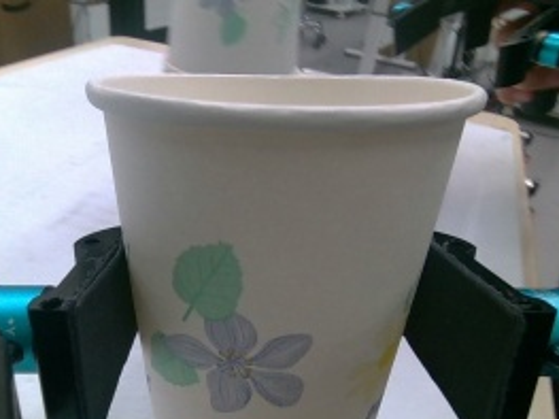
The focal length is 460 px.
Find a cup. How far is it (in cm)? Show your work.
Pixel: (232, 37)
Endpoints: (168, 37), (296, 37)
Size in pixels = 296 - 168 = 128 px
Actual size ≈ 6.1 cm
Distance = focal length * actual size / size in pixels = 460 * 6.1 / 128 = 21.9 cm
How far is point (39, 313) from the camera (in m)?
0.071
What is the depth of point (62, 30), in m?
2.418
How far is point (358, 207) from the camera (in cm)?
6.6
